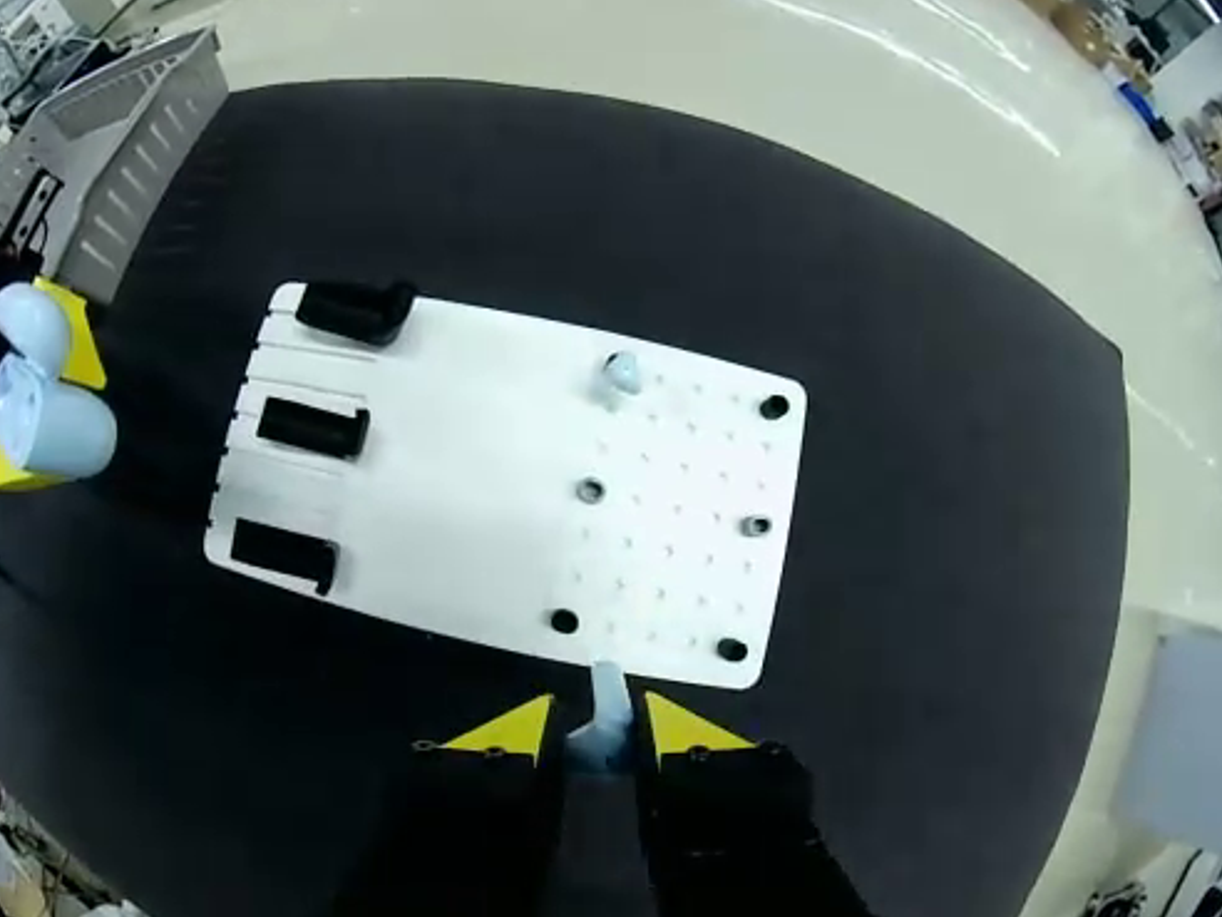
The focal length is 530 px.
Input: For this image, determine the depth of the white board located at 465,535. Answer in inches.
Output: 9 inches.
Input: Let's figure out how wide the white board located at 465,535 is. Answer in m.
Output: 0.16 meters.
